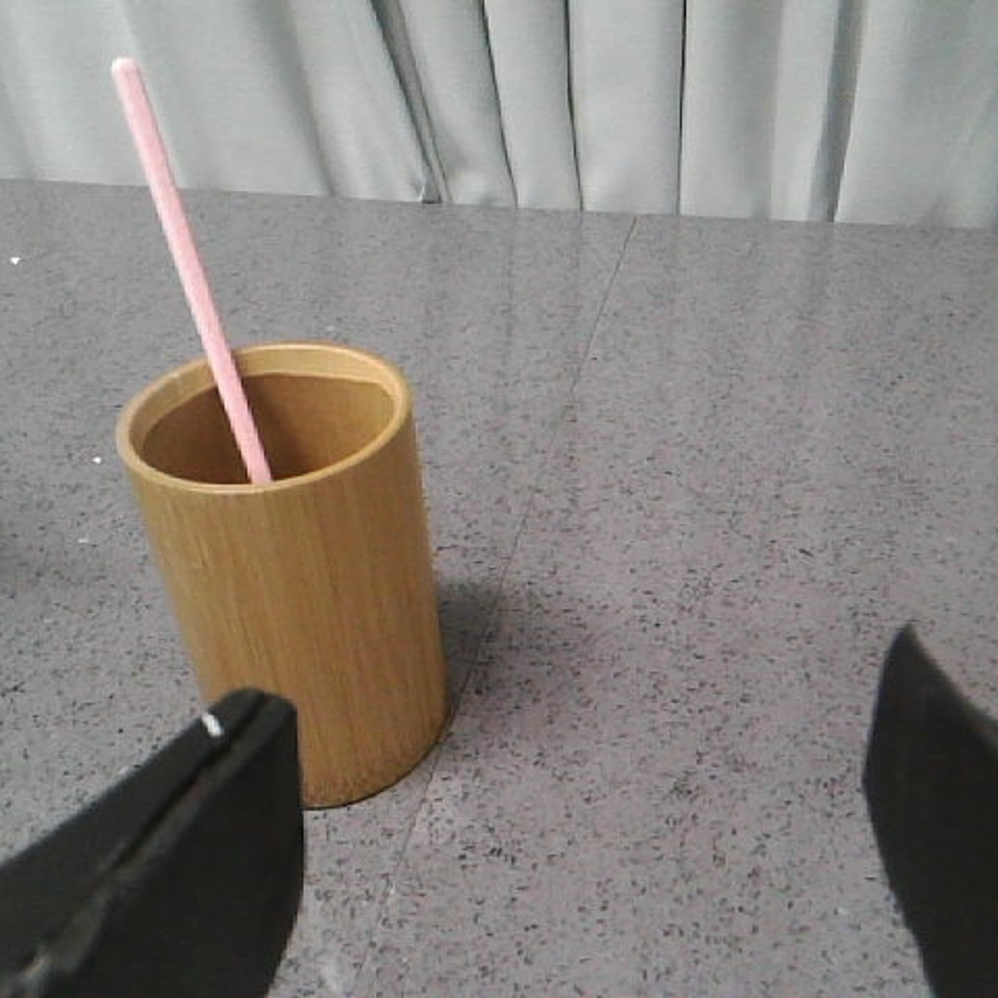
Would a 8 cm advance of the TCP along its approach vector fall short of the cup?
yes
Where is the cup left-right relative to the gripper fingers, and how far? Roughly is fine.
left: 8 cm
